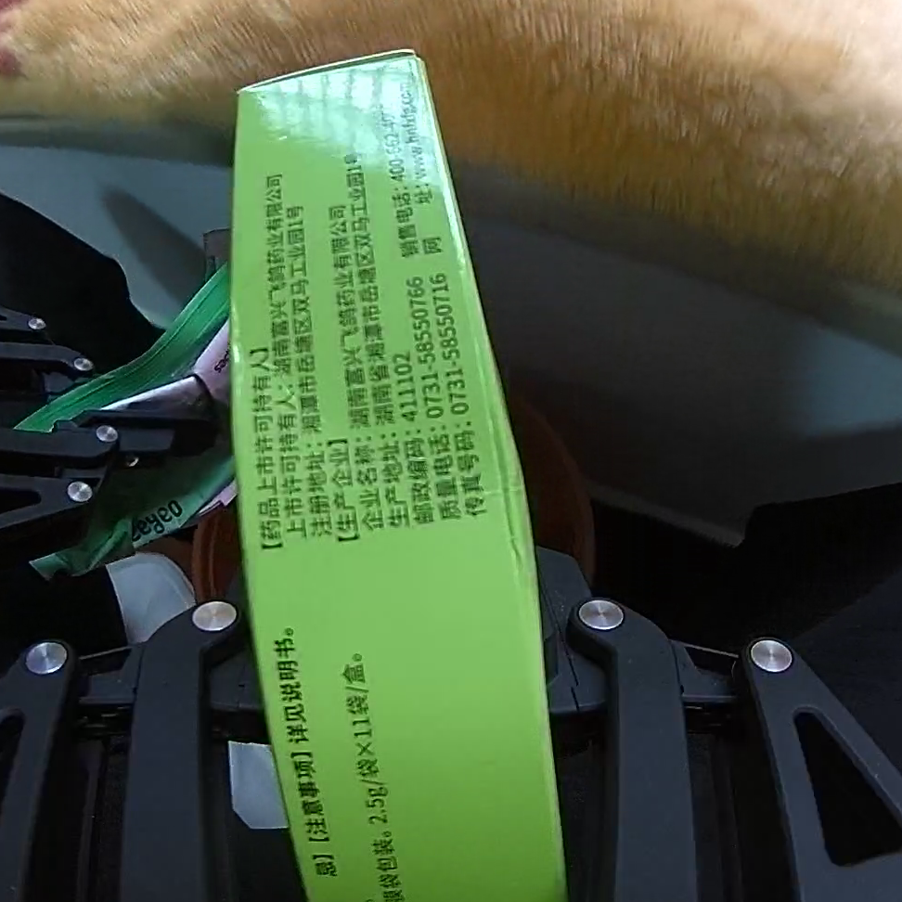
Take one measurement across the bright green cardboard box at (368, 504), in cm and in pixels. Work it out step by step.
True size ≈ 3.8 cm
Opposite edges: (241, 518), (522, 488)
Apparent size = √((522 - 241)² + (518 - 488)²) = 283 px
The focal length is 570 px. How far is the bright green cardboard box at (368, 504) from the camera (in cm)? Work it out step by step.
Distance = focal length × true size / apparent size = 570 × 3.8 / 283 = 7.7 cm
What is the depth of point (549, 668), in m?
0.075
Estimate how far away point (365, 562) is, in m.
0.071
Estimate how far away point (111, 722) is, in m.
0.066
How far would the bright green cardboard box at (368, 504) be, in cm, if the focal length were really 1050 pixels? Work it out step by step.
Distance = focal length × true size / apparent size = 1050 × 3.8 / 283 = 14.1 cm
